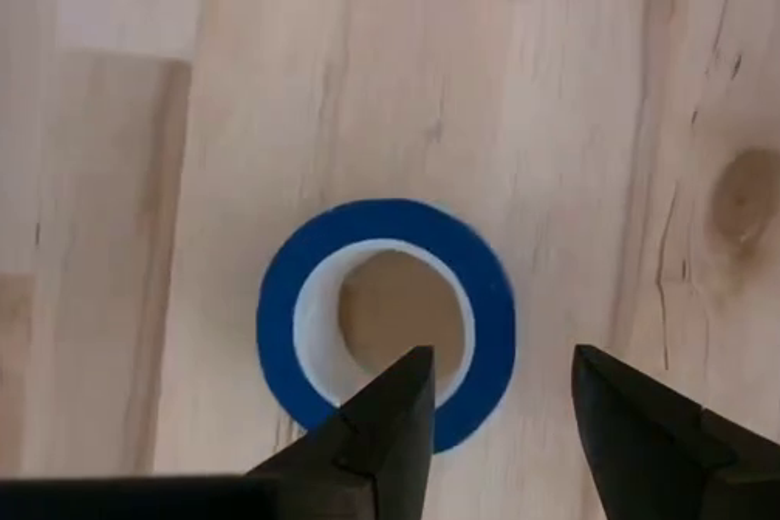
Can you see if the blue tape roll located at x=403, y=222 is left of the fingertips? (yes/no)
Yes
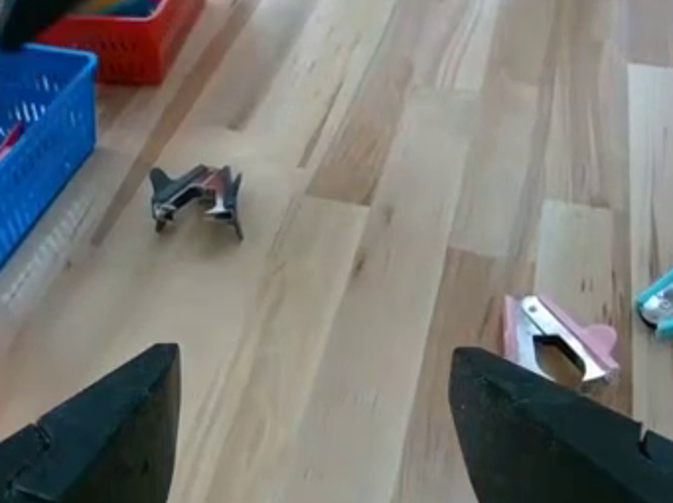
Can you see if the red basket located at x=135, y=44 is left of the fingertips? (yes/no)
Yes
